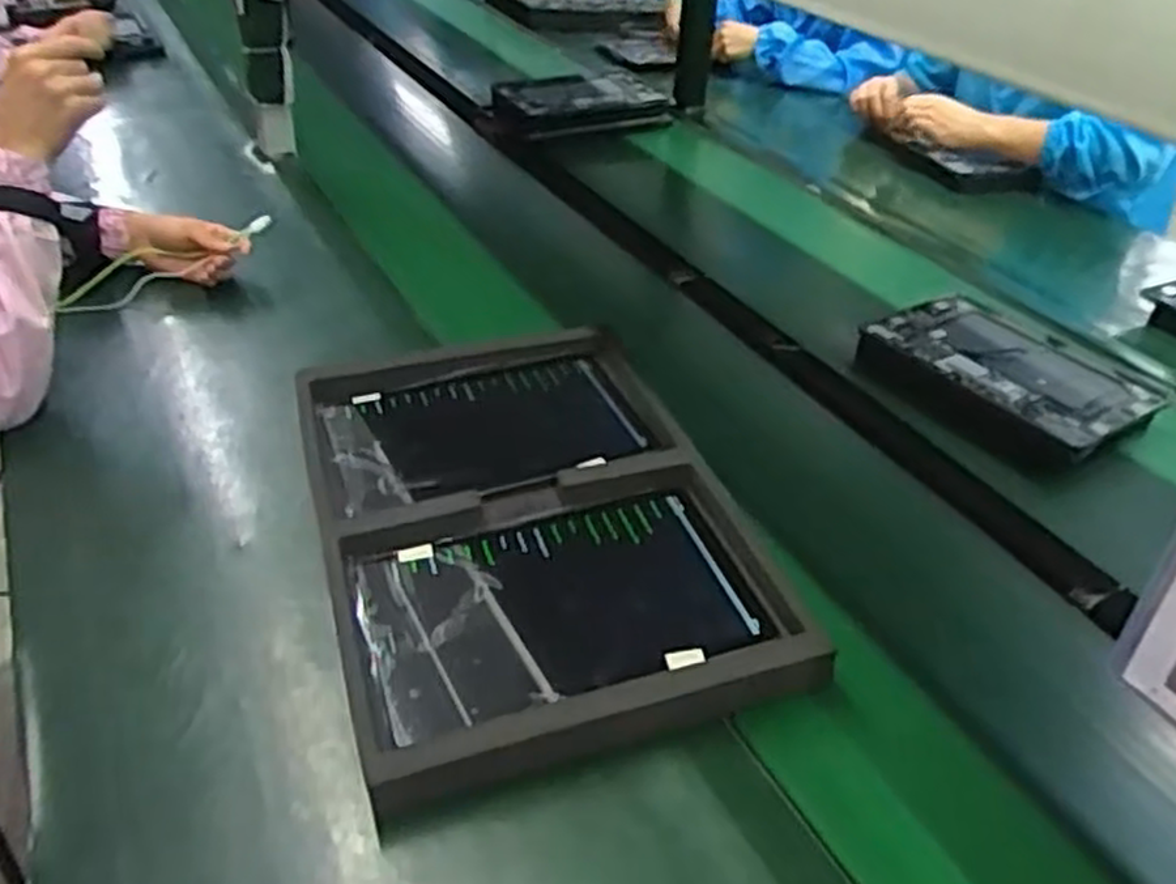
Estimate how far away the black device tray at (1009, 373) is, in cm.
96.5
